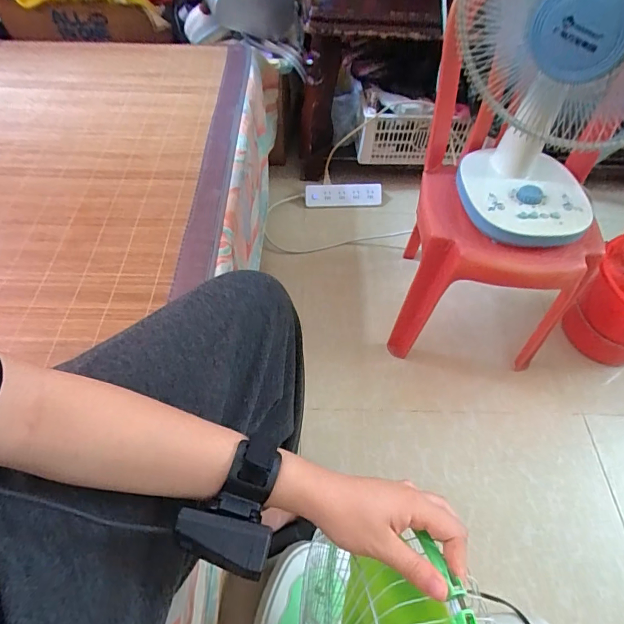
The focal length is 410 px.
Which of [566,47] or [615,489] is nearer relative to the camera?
[566,47]

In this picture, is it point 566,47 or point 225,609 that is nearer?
point 566,47

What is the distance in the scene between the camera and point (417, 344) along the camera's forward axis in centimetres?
95.0

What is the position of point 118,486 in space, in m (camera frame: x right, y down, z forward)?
(-0.147, 0.133, 0.314)

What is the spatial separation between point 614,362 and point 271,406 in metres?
0.87

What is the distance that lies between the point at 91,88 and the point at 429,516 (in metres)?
1.00

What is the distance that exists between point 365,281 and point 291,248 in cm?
21.4

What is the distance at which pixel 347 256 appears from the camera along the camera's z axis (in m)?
1.11

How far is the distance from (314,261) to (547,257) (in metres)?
0.56

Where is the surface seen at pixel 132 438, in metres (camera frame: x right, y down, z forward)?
(-0.133, 0.094, 0.305)

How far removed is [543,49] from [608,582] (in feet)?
2.73

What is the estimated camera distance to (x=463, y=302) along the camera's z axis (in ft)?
3.41

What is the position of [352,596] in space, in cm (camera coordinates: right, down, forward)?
(4.9, 34.8, 50.5)

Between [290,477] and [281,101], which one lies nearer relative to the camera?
[290,477]

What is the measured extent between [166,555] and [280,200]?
3.287ft

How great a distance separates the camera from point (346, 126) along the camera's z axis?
3.966 ft

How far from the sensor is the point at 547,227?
68.8cm

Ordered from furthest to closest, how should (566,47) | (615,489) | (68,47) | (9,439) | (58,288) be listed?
(68,47), (615,489), (58,288), (566,47), (9,439)

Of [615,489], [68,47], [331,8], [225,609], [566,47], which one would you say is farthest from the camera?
[331,8]

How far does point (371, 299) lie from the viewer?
1.04 m

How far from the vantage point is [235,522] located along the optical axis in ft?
1.00

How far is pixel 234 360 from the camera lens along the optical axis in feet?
1.34

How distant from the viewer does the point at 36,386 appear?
0.29 m
